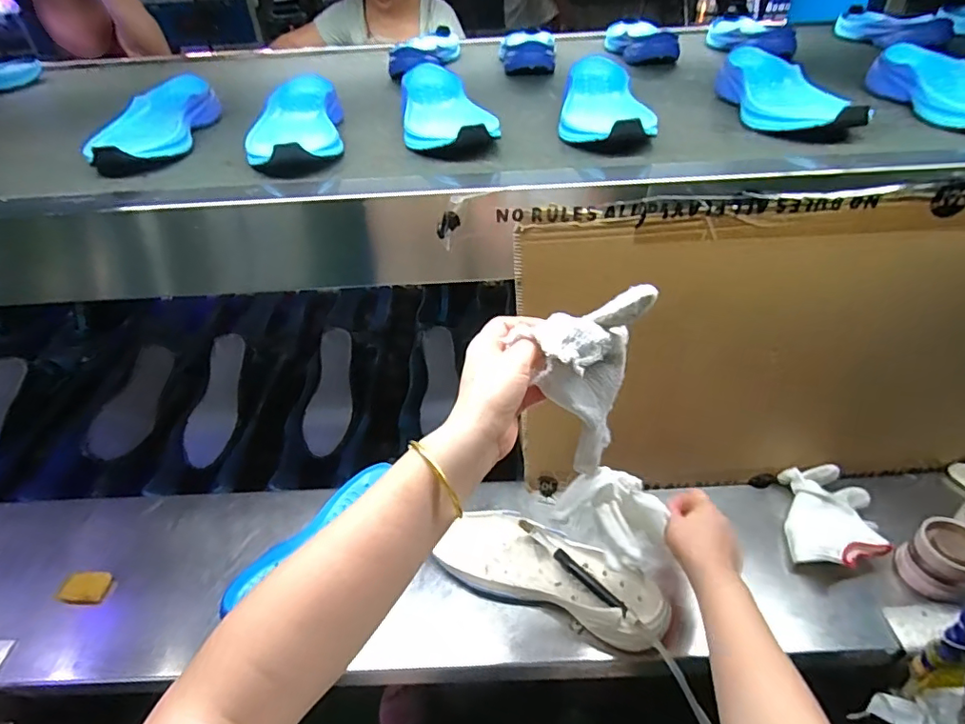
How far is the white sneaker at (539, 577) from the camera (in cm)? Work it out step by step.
Edges: (445, 533), (669, 627)
Physical size parallel to the image plane ≈ 28.2 cm
Size in the image = √((669 - 445)² + (627 - 533)²) = 243 px
Focal length ≈ 530 px
Depth = focal length × physical size / size in the image = 530 × 28.2 / 243 = 61.5 cm
